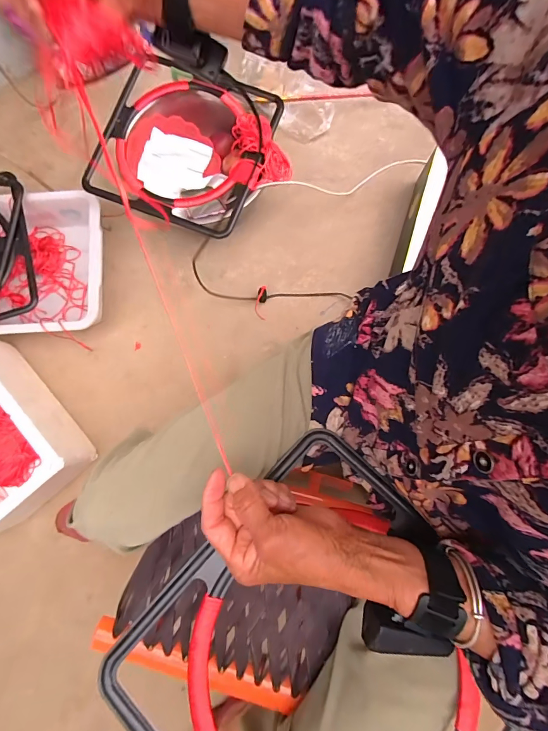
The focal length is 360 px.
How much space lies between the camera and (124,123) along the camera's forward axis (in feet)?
2.449

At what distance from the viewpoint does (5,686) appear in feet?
2.279

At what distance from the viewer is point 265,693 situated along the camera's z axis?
0.425m

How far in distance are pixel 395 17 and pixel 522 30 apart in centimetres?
11.2

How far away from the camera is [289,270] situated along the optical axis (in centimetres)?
82.8

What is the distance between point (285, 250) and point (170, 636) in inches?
28.79

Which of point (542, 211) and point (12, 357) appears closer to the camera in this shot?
point (542, 211)

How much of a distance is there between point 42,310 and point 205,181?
47.4 cm

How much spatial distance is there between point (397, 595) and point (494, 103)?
1.062 feet

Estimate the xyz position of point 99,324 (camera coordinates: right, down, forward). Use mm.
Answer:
(-385, -92, 796)

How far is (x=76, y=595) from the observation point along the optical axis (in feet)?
2.712

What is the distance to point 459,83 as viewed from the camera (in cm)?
21.7

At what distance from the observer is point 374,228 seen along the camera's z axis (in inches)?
32.51

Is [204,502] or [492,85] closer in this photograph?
[492,85]

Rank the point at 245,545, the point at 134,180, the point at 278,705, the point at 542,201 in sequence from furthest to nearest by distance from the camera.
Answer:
the point at 134,180, the point at 278,705, the point at 245,545, the point at 542,201

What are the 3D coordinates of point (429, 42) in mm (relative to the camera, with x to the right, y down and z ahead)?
(96, -200, 223)

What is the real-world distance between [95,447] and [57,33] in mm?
680

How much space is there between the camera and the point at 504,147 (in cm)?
19.6

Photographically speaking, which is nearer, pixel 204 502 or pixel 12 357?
pixel 204 502

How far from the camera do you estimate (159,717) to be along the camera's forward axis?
65.3cm

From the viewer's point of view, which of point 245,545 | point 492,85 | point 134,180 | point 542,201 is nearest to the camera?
point 542,201

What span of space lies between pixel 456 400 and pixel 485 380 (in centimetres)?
2.9

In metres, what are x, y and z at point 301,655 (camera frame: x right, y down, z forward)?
(0.033, 0.351, 0.436)
